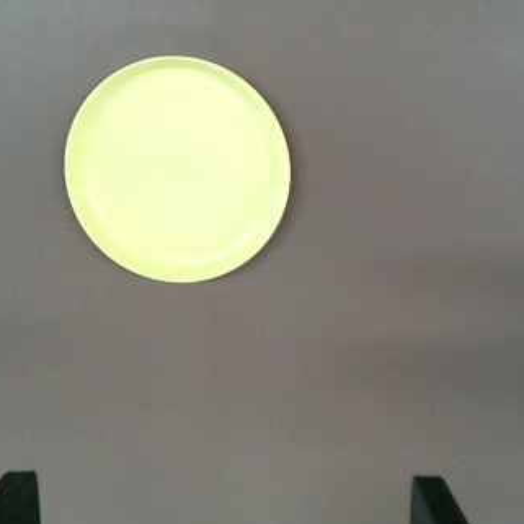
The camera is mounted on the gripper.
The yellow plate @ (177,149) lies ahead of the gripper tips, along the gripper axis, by 38.0 centimetres.
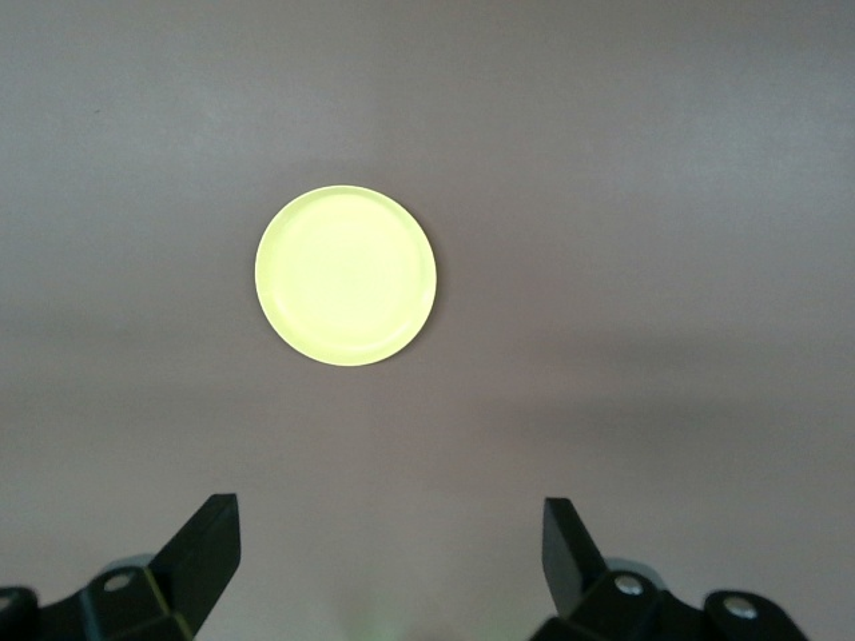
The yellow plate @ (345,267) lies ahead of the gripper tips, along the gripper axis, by 38.8 centimetres.
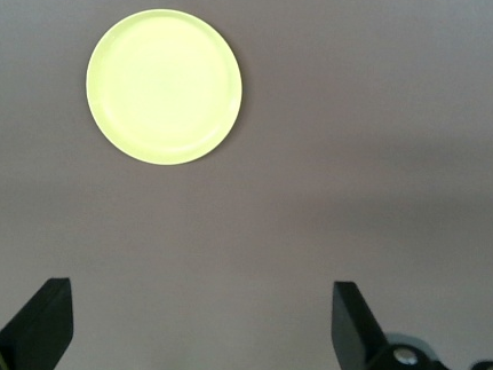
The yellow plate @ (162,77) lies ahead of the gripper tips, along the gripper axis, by 38.7 centimetres.
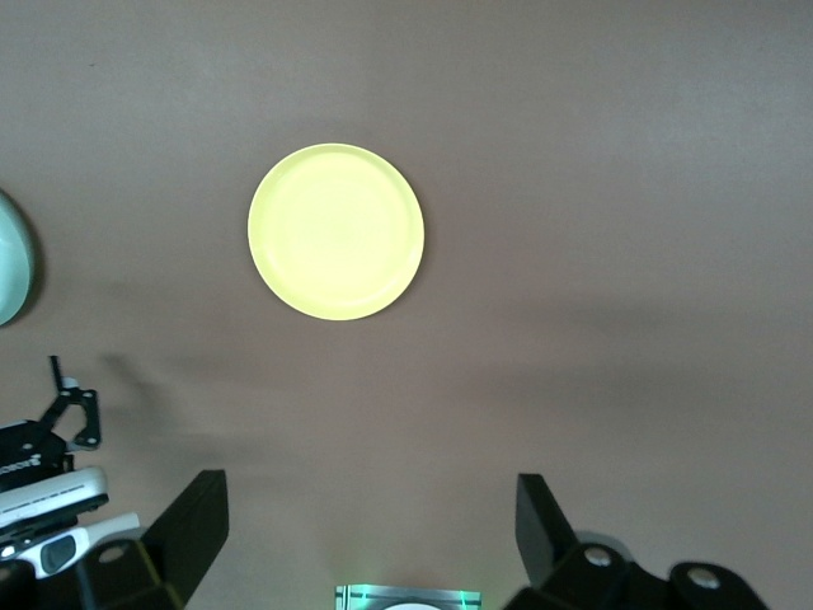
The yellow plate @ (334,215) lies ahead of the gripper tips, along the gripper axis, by 37.9 centimetres.
